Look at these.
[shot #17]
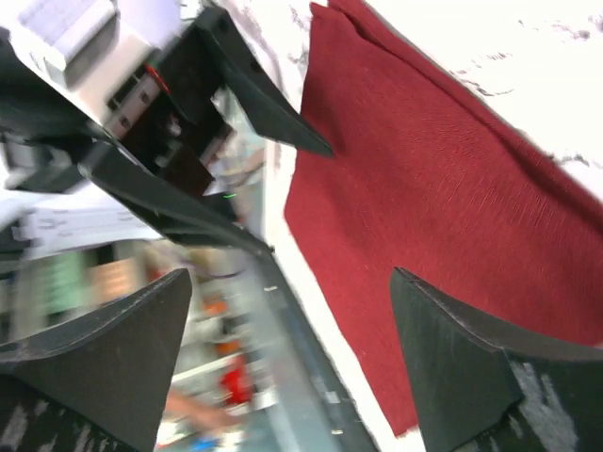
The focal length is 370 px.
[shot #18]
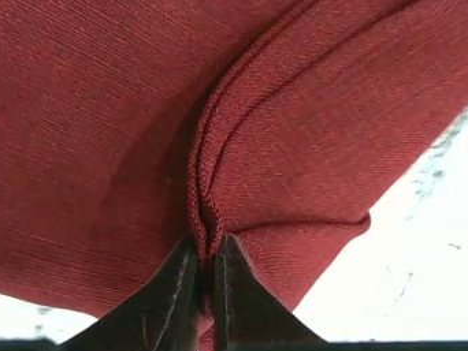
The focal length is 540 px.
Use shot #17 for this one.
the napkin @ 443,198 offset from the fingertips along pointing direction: 5.9 cm
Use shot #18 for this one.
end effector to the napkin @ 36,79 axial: 2.6 cm
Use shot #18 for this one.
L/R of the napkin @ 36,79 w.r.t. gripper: Left
